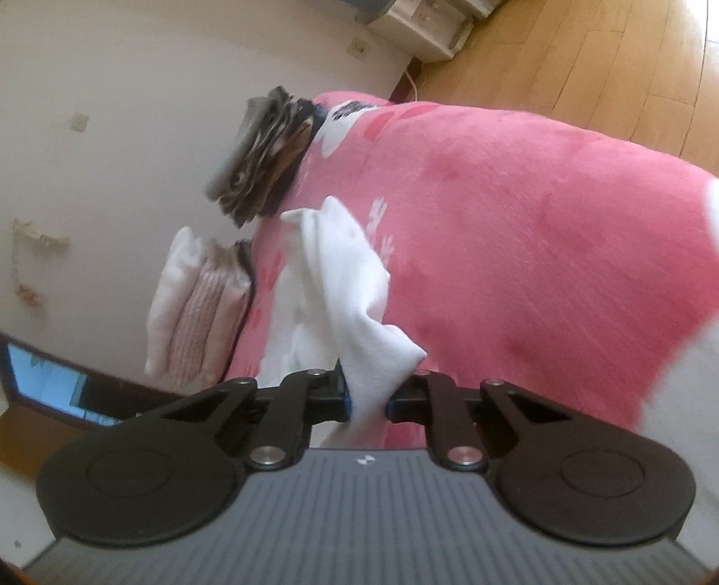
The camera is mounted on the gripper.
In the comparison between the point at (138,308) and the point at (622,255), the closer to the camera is the point at (622,255).
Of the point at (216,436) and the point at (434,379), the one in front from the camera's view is the point at (216,436).
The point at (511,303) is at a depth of 5.0 inches.
